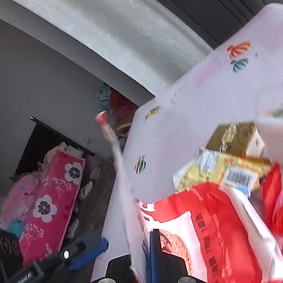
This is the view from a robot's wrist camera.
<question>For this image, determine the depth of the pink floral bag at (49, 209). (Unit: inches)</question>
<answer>75.6 inches</answer>
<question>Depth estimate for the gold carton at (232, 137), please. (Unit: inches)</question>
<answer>10.5 inches</answer>
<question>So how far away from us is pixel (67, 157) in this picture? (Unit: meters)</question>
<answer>2.294 meters</answer>
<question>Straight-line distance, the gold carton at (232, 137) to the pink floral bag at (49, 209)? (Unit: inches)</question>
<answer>78.8 inches</answer>
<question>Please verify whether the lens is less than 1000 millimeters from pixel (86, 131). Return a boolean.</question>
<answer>false</answer>
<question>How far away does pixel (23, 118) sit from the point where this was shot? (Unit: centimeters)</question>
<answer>223.7 centimeters</answer>
